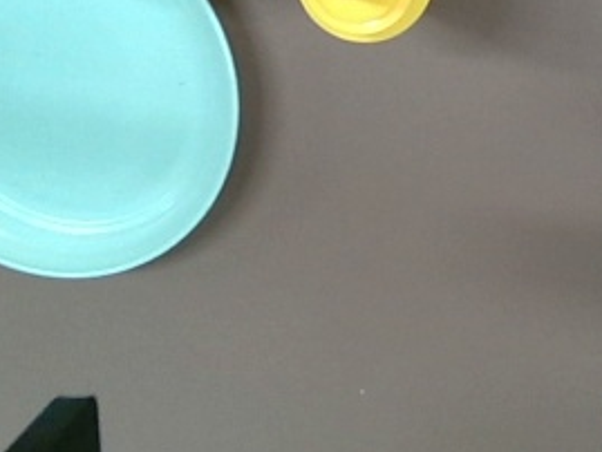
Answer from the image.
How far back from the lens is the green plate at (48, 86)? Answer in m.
approx. 0.470 m
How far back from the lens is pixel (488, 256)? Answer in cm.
approx. 46.0 cm
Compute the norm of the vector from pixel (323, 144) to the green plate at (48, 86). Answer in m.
approx. 0.148 m
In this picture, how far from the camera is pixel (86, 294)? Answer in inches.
approx. 20.4 in
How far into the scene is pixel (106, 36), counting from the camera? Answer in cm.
approx. 45.3 cm
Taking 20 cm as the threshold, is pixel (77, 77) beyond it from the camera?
yes
